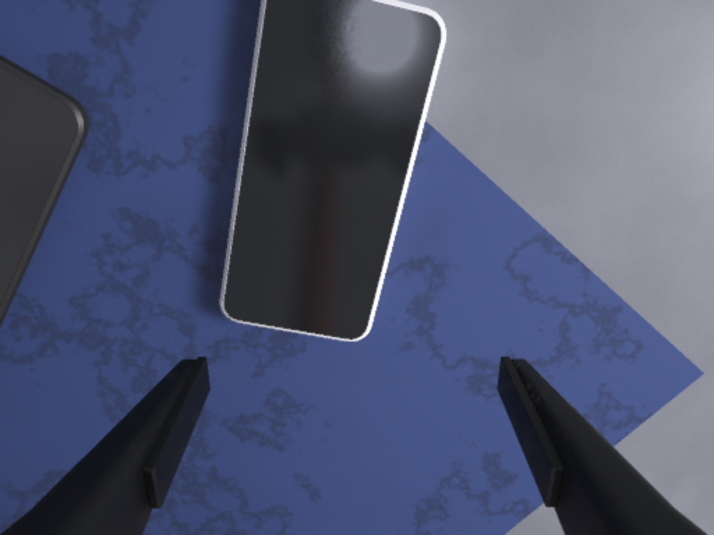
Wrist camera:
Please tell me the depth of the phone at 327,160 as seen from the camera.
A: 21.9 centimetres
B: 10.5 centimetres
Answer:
A
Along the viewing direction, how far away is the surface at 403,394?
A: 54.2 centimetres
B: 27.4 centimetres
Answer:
B
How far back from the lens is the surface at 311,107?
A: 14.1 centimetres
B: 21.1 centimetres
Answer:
B
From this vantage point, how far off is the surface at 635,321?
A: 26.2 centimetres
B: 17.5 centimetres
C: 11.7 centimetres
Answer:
A
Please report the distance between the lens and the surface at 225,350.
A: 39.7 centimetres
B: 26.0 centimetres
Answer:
B
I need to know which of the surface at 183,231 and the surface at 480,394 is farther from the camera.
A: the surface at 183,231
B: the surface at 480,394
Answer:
B
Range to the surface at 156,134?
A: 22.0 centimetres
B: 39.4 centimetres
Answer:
A
